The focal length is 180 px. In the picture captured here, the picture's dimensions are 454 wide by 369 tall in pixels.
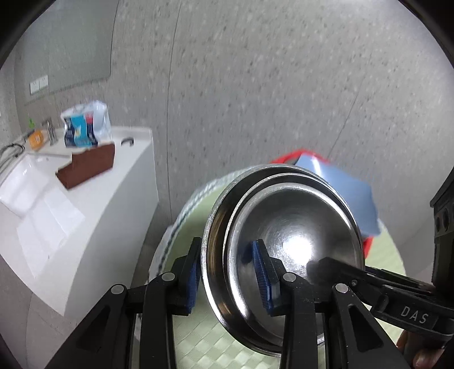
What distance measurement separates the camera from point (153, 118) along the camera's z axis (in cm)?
50.6

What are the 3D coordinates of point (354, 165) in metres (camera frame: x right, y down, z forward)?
(0.468, -0.117, 0.505)

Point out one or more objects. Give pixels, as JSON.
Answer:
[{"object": "snack bag", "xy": [82, 127]}, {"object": "brown box", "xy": [85, 168]}, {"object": "round green table", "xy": [199, 349]}, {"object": "white counter", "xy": [93, 216]}]

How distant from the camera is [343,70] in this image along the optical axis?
0.33 metres

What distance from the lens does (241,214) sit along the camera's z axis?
121 millimetres

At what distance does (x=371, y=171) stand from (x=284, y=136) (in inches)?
16.06

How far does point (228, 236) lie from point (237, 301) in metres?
0.04

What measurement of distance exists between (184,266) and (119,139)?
661 mm

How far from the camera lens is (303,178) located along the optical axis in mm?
149

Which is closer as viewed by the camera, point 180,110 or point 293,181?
point 293,181

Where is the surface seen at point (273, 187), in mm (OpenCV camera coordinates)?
(38, -9, 138)

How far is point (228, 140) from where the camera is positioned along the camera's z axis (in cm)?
51.8

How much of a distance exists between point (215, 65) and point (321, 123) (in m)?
0.35

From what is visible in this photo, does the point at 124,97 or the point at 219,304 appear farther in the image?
the point at 124,97

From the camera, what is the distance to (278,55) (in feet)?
1.13

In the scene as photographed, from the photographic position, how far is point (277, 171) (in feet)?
0.47

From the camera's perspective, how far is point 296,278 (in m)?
0.07
